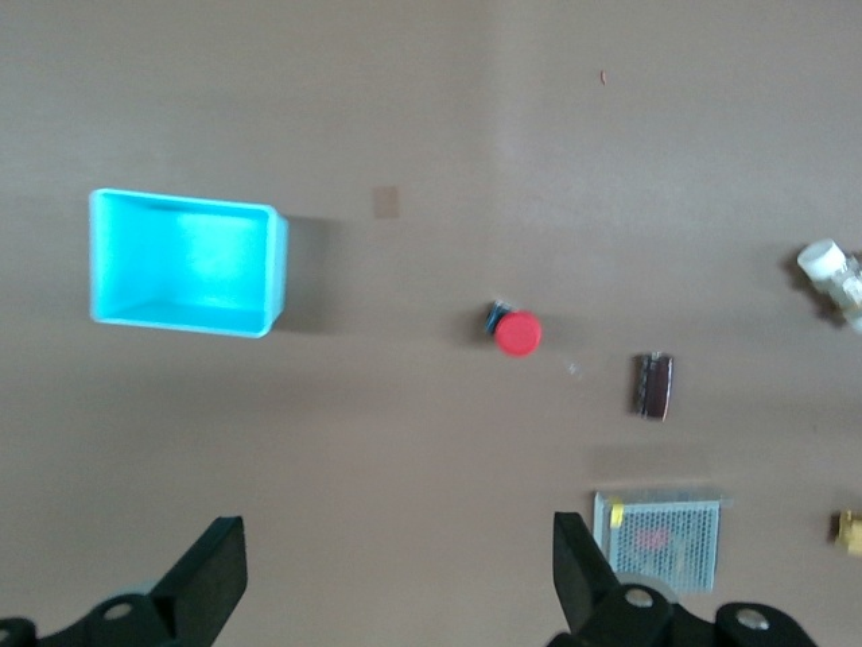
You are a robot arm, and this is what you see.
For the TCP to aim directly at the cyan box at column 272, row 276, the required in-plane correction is 0.129 m left and 0.082 m up.
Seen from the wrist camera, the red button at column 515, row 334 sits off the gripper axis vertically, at 0.033 m up.
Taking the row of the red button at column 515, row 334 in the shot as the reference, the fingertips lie below it.
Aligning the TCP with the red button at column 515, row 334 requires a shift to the right.
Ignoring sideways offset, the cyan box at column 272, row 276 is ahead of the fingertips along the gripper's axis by 0.288 m.
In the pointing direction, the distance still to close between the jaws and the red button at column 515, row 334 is 0.277 m.
